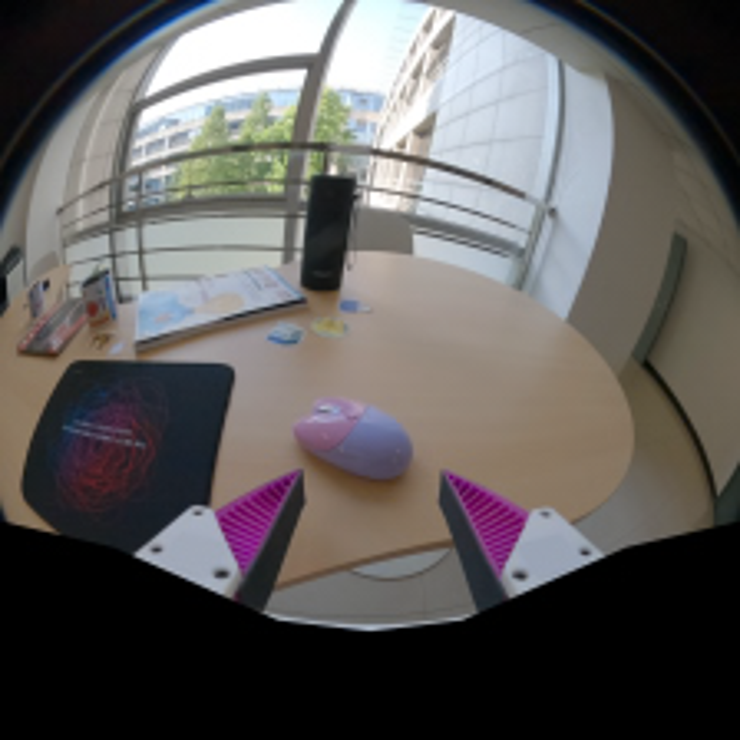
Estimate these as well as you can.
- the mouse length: 9 cm
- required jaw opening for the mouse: 5 cm
